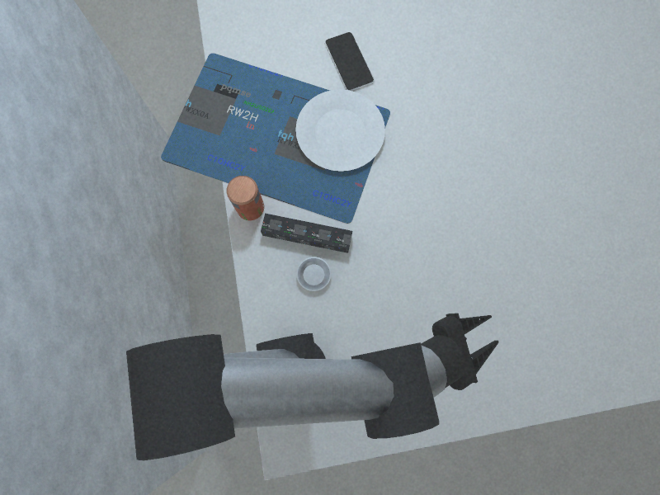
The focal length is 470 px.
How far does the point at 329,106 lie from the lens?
116.8 centimetres

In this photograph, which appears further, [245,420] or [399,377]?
[399,377]

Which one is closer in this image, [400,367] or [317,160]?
[400,367]

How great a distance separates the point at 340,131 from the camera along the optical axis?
45.53 inches

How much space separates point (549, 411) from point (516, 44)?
35.53 inches

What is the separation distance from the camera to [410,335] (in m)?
1.049

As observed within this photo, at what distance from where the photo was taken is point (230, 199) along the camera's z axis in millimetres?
993

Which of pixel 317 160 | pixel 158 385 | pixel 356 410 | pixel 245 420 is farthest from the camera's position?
pixel 317 160

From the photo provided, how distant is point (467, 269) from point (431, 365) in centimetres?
45.5

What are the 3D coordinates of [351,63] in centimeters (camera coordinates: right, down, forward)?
(5.5, -46.6, 119.9)

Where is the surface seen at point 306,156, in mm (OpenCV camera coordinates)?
(-56, -217, 1126)

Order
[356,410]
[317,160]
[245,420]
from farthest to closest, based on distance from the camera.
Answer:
[317,160]
[356,410]
[245,420]

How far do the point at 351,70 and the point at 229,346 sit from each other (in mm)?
1067

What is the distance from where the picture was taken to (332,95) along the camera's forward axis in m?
1.167

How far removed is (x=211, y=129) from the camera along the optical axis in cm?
115.8

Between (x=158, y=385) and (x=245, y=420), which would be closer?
(x=158, y=385)

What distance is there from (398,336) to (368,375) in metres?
0.442

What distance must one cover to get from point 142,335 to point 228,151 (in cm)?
53.9

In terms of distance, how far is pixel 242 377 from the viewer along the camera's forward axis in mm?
531

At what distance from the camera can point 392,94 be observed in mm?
1189

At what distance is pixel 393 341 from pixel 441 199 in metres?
0.354

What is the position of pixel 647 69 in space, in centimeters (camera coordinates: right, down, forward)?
(81.4, -45.6, 121.3)

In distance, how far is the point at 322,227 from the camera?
1065 mm
